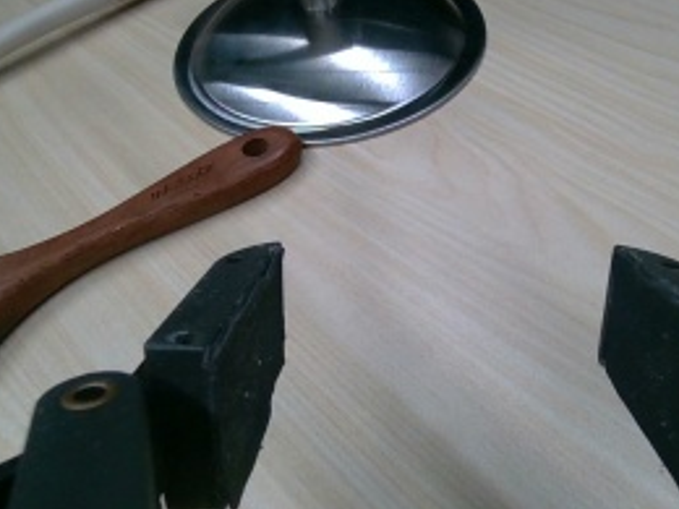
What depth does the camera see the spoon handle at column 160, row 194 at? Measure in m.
~0.207 m
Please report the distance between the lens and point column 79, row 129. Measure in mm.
~257 mm
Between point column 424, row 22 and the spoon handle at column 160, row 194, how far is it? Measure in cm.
~14.6 cm
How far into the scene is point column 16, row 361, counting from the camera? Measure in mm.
~191 mm
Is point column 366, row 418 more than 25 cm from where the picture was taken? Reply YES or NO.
NO
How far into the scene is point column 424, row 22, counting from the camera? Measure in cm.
~26.1 cm
